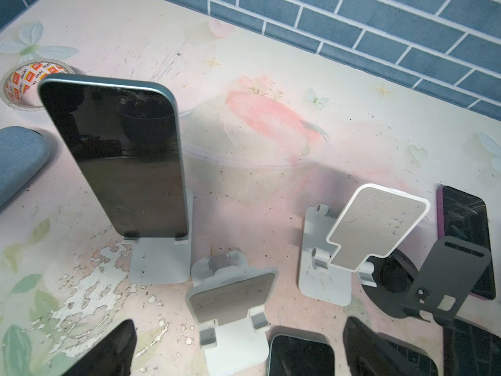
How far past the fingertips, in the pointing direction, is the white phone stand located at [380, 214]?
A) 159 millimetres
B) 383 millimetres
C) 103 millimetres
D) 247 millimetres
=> C)
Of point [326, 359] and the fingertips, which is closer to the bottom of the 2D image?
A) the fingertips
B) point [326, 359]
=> B)
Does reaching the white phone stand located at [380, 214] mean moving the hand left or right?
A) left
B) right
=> B)
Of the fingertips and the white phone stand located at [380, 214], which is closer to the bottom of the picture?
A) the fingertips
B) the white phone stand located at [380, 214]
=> A)
